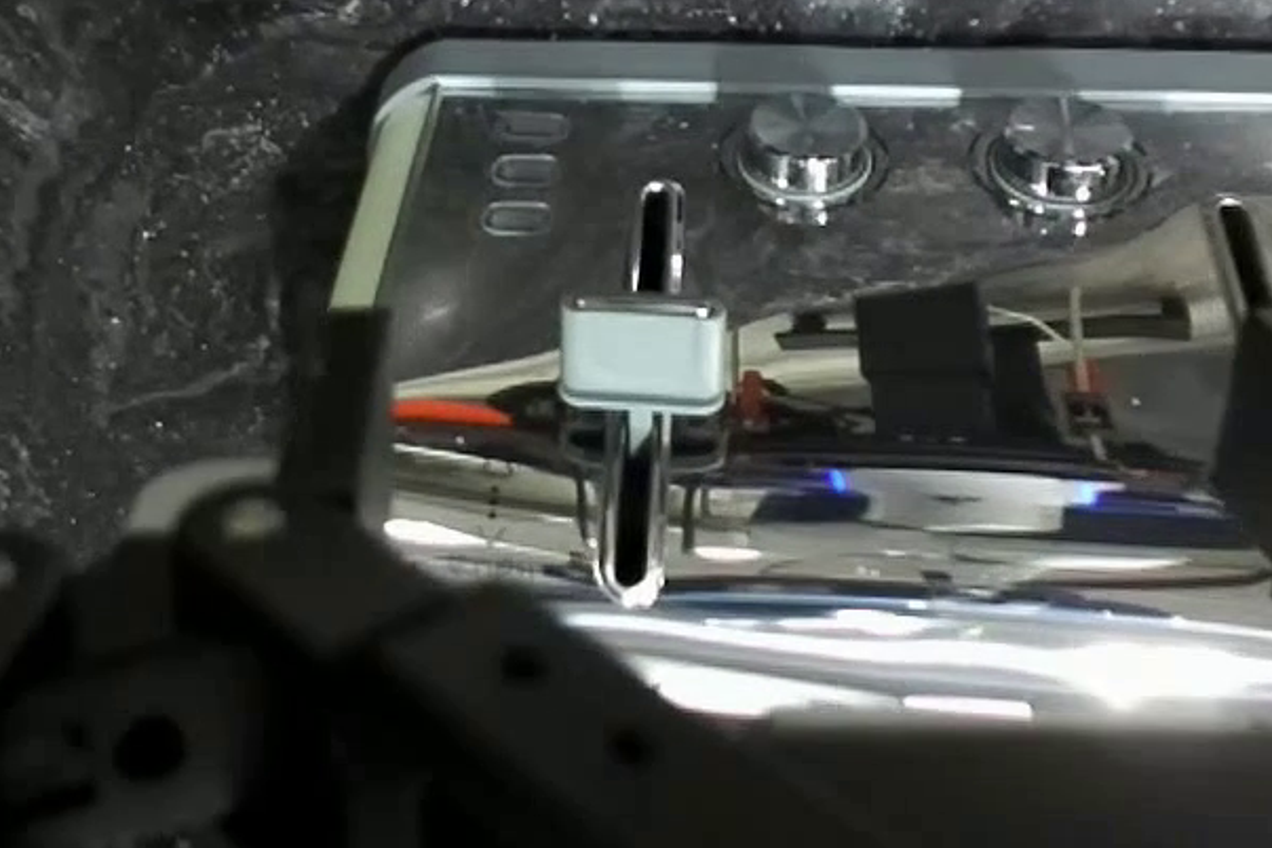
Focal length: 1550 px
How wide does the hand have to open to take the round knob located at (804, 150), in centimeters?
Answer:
Around 3.2 cm, I'd say.
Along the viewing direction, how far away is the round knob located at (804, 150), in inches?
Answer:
Its depth is about 13.7 in.
